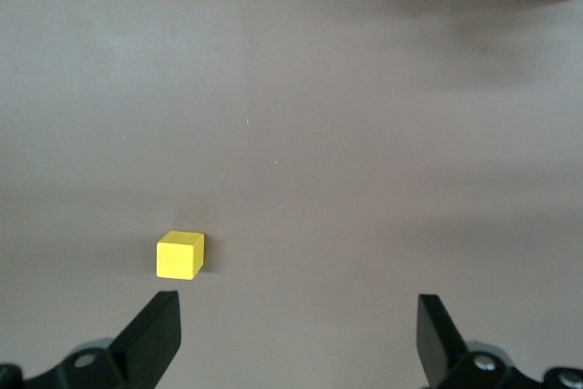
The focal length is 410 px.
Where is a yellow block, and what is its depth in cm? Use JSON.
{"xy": [178, 249], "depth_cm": 53.2}
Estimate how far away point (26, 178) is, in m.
0.568
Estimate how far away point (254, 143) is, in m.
0.559
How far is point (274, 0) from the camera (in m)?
0.529
